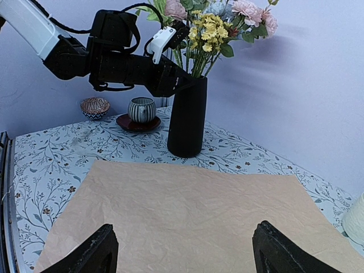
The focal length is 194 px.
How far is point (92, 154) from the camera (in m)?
0.475
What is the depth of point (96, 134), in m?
0.576
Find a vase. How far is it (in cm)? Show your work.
Location: (187, 116)
Endpoints: (171, 115), (204, 118)
Apparent size = √((204 − 171)² + (118 − 115)²) = 33 px
Actual size ≈ 8.8 cm
Distance = focal length × actual size / apparent size = 194 × 8.8 / 33 = 51.7 cm
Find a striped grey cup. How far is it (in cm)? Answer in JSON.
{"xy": [141, 109], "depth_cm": 62.5}
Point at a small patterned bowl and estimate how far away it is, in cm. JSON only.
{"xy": [94, 106], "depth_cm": 72.2}
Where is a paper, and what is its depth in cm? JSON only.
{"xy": [187, 199], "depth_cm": 37.4}
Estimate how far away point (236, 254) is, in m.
0.264
